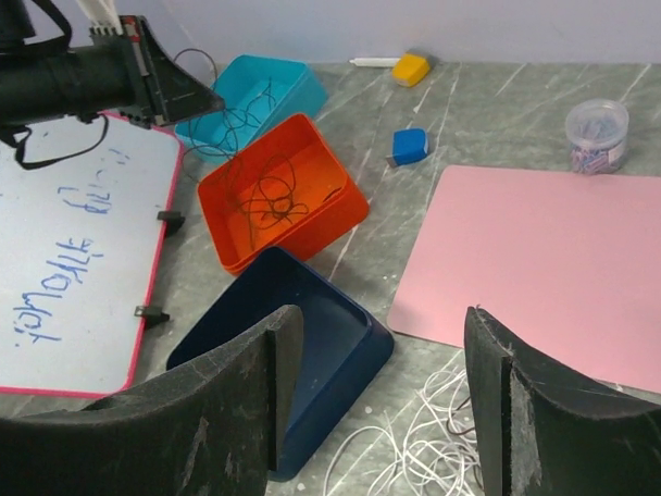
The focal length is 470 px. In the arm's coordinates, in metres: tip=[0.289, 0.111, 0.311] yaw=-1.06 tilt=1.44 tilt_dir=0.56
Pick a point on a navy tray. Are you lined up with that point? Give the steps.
Navy tray: at (269, 277)
Going straight down, the gripper lands at: (516, 466)
Offset right in the image ≈ -0.259 m
Offset up in the image ≈ 0.214 m
Image right, in the arm's axes = (cos(yaw), sin(yaw)) = (cos(-1.06), sin(-1.06)) = (0.489, -0.872)
Image up, in the arm's axes = (-sin(yaw), cos(yaw)) = (0.872, 0.489)
Move = offset right × image right + offset up × image up = -0.259 × (0.489, -0.872) + 0.214 × (0.872, 0.489) = (0.060, 0.330) m
New position = tip + move = (0.289, 0.111) + (0.060, 0.330) = (0.349, 0.441) m
Length of the move = √(0.060² + 0.330²) = 0.335 m
Lined up (within 0.02 m)? 0.335 ≥ 0.02, so no
